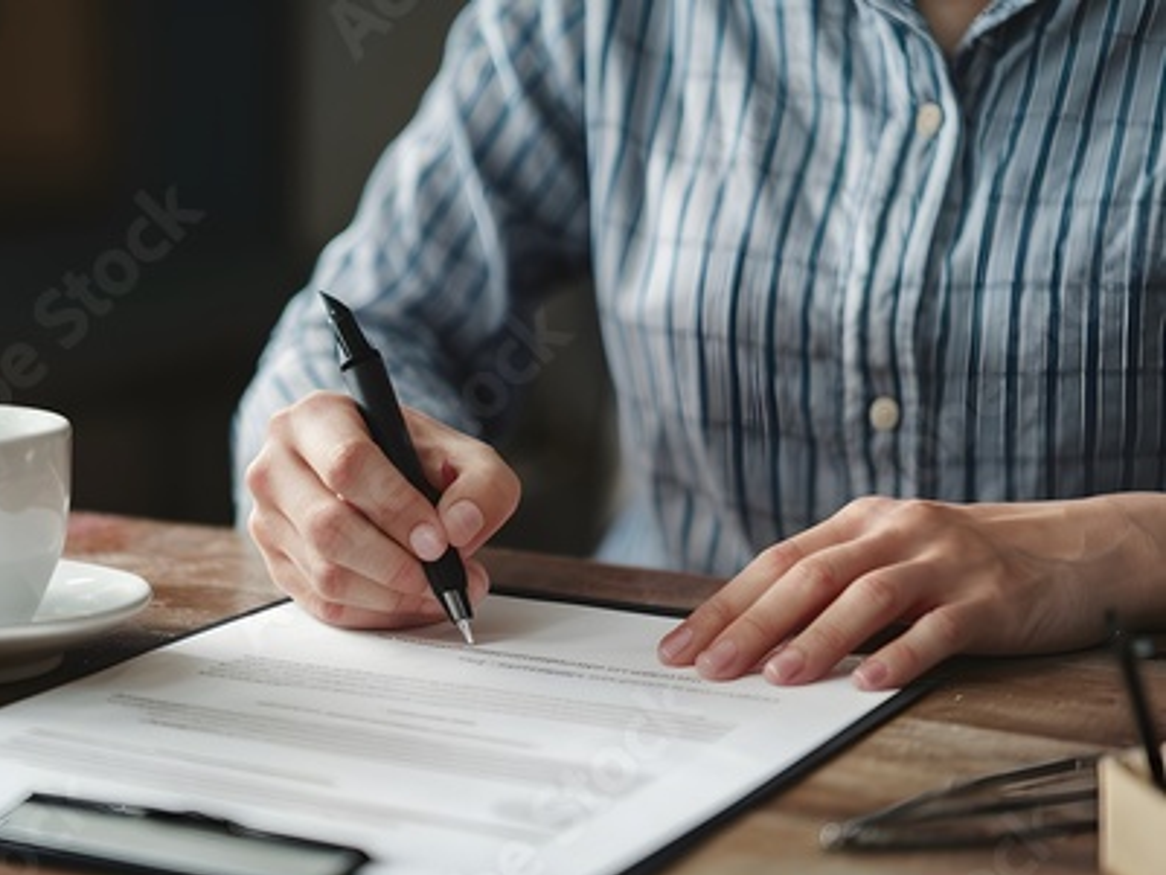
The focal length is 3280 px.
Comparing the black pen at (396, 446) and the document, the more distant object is the black pen.
